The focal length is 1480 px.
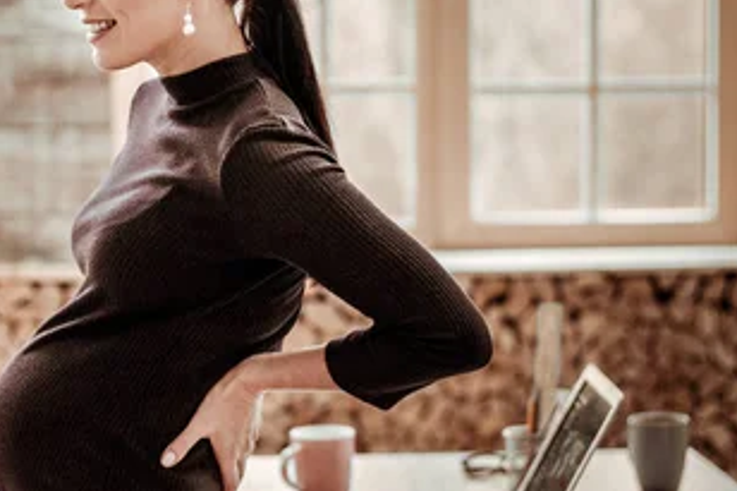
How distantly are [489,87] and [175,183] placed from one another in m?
2.21

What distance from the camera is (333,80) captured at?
3661 millimetres

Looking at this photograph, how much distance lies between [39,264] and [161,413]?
6.22 ft

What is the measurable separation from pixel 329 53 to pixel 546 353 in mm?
1453

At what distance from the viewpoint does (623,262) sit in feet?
11.5

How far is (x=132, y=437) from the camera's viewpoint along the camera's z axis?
1.58 metres

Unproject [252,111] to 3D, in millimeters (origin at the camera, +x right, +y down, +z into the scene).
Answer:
(-124, -143, 1581)

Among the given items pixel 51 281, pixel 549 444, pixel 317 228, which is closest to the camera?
pixel 317 228

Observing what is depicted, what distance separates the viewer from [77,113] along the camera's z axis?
3.39m

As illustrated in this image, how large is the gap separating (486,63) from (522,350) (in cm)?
74

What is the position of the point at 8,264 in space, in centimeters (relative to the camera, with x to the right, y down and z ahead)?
(-83, 4, 339)

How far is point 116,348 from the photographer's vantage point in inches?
62.0

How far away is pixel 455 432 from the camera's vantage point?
136 inches

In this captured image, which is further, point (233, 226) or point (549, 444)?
point (549, 444)

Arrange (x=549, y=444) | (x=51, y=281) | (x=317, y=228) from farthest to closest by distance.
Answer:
(x=51, y=281)
(x=549, y=444)
(x=317, y=228)

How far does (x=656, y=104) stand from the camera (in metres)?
3.73

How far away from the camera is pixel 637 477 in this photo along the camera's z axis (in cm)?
236

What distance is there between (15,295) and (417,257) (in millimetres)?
2025

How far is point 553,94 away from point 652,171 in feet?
1.04

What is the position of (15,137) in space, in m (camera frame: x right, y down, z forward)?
(-0.81, -0.25, 3.37)

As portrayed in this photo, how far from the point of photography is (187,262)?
5.04ft

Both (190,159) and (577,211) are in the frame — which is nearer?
(190,159)

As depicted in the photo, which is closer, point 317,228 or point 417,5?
point 317,228
